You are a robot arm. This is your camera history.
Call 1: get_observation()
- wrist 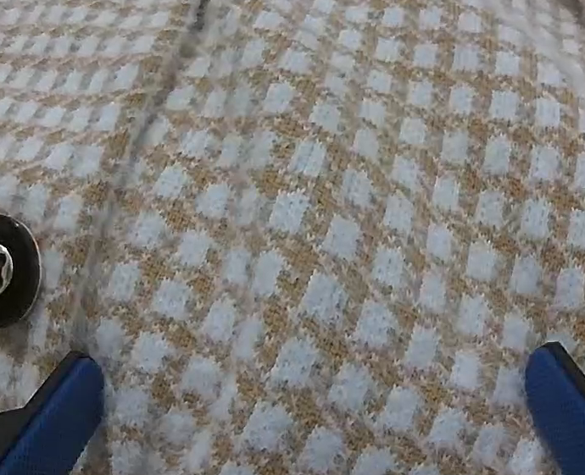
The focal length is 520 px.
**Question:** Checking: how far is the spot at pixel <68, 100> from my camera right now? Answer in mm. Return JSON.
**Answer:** {"value_mm": 121}

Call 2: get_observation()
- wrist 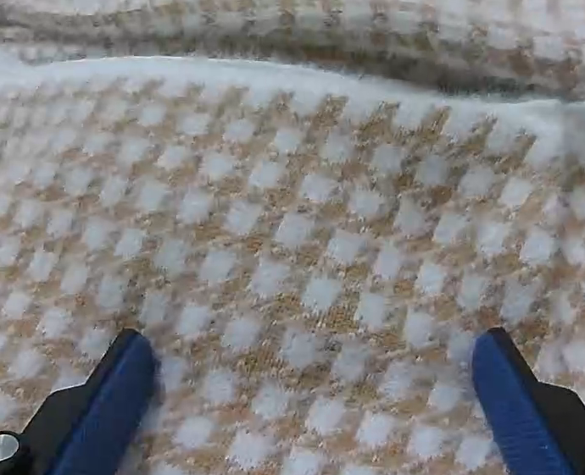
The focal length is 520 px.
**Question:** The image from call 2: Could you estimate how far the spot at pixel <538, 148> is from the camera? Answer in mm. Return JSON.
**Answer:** {"value_mm": 116}

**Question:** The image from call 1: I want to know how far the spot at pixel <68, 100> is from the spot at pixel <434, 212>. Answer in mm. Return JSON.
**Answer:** {"value_mm": 92}

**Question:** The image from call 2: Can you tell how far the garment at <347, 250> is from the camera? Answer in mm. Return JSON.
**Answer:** {"value_mm": 113}

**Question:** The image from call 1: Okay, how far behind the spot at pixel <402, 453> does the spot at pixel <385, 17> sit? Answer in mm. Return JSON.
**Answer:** {"value_mm": 39}

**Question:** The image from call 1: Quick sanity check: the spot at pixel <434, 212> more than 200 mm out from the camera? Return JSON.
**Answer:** {"value": false}

